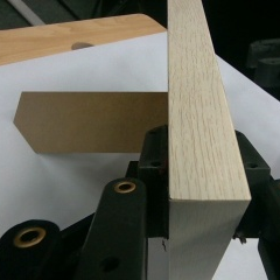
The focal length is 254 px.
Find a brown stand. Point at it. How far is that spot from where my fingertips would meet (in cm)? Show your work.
Where the fingertips would meet: at (190, 157), depth: about 11.4 cm
Brown stand: at (88, 121), depth: about 24.2 cm
Ahead = object depth - fingertip depth = 24.2 - 11.4 = 12.8 cm
Right of the fingertips: about -8.7 cm
Down from the fingertips: about -2.5 cm
Straight-line distance = sqrt(ahead^2 + right^2 + down^2) = sqrt(12.8^2 + (-8.7)^2 + (-2.5)^2) = 15.7 cm
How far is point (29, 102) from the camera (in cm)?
24.3
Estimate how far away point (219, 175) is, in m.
0.068
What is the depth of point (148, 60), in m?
0.454
